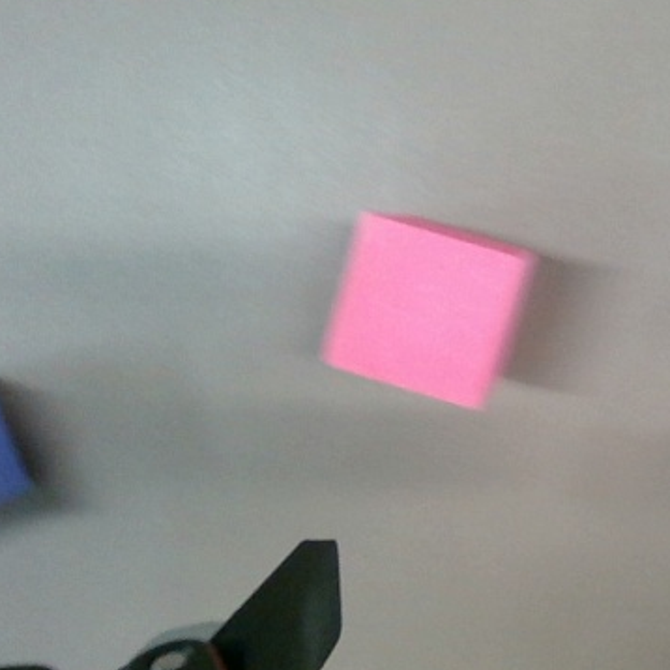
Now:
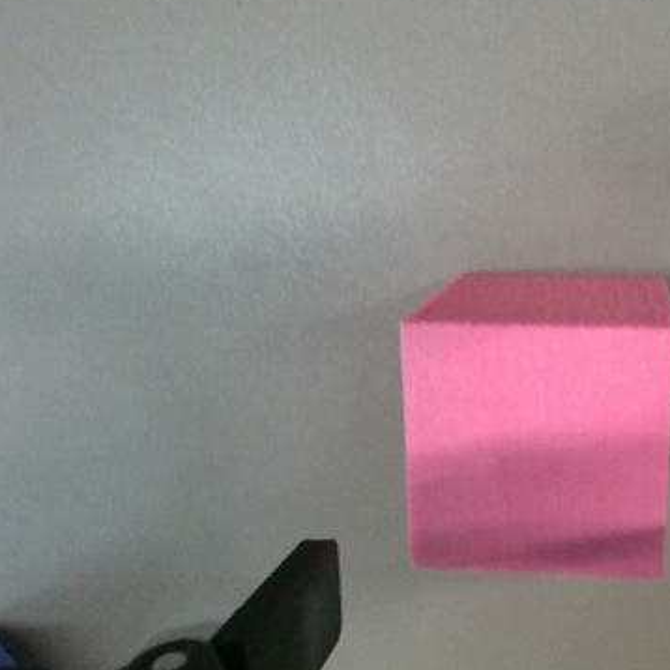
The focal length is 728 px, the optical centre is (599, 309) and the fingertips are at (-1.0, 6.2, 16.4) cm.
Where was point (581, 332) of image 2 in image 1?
[471, 247]
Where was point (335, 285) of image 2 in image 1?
[324, 202]
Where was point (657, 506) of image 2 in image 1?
[486, 362]
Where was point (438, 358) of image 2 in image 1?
[381, 240]
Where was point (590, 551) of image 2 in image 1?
[438, 378]
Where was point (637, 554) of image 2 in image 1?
[465, 387]
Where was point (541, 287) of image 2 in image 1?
[458, 233]
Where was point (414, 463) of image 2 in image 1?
[347, 297]
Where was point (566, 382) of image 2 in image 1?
[452, 275]
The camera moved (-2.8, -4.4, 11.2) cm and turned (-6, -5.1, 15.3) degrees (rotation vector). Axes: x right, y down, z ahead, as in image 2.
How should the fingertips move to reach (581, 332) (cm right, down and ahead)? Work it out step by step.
Same point in image 1: (471, 247)
Lens distortion: small
With the camera's turn undone = (471, 247) rotated by (6, 5.1, -15.3) degrees = (513, 199)
Shift in y = 199 - 332 = -133 px
Pixels from centre = 199 - 309 = -110 px
Depth = (focal length * move down - pixels from centre * move ahead) / shift = (728 * (-4.4) - (-110) * 11.2) / (-133) = (-3203.2 - (-1232)) / (-133) = -1971.2 / (-133) = 14.8 cm
Right of the camera = (x - centre x) * depth / focal length = (581 - 599) * 14.8 / 728 = -0.4 cm
Down from the camera = (y - centre y) * depth / focal length = (332 - 309) * 14.8 / 728 = 0.5 cm
Offset = (right, down, depth) - fingertips = (-0.4, 0.5, 14.8) - (-1.0, 6.2, 16.4) = (0.6, -5.7, -1.6) cm
If I closed now, would that point be between the fingertips? no
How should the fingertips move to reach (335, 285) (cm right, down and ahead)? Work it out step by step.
Same point in image 1: (324, 202)
Lens distortion: small
With the camera's turn undone = (324, 202) rotated by (6, 5.1, -15.3) degrees = (364, 196)
Shift in y = 196 - 285 = -89 px
Pixels from centre = 196 - 309 = -113 px
Depth = (focal length * move down - pixels from centre * move ahead) / shift = (728 * (-4.4) - (-113) * 11.2) / (-89) = (-3203.2 - (-1265.6)) / (-89) = -1937.6 / (-89) = 21.8 cm
Right of the camera = (x - centre x) * depth / focal length = (335 - 599) * 21.8 / 728 = -7.9 cm
Down from the camera = (y - centre y) * depth / focal length = (285 - 309) * 21.8 / 728 = -0.7 cm
Offset = (right, down, depth) - fingertips = (-7.9, -0.7, 21.8) - (-1.0, 6.2, 16.4) = (-6.9, -6.9, 5.4) cm
If I closed now, would that point be between the fingertips? no
